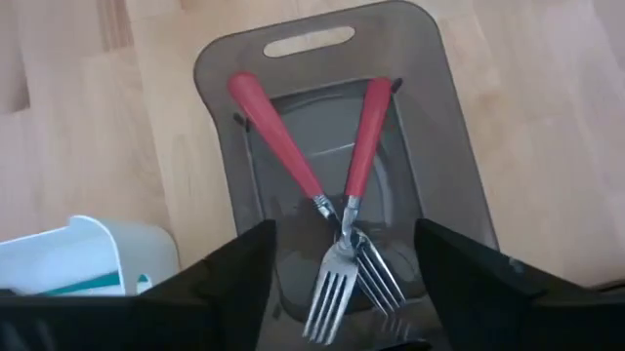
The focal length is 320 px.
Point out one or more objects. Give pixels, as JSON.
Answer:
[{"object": "smoky grey bin", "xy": [444, 97]}]

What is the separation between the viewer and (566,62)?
24.7 cm

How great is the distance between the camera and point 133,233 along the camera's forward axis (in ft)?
0.633

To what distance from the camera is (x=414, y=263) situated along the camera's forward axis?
0.229 meters

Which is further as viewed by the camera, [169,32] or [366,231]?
[169,32]

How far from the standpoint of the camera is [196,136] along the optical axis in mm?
250

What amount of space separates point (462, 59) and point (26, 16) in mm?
364

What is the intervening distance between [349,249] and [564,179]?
173 mm

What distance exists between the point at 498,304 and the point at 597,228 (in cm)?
23.9

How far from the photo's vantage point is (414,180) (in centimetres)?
23.7

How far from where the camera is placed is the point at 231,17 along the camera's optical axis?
0.261 meters

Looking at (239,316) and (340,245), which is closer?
(239,316)

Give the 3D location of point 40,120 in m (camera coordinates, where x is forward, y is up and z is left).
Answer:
(0.255, 0.045, 0.225)

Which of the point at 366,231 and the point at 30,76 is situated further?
the point at 30,76

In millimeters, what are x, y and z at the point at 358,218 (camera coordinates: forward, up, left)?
(234, -32, -32)

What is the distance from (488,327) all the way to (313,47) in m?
0.234

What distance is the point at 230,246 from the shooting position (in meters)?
0.082

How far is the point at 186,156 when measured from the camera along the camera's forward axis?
0.248m
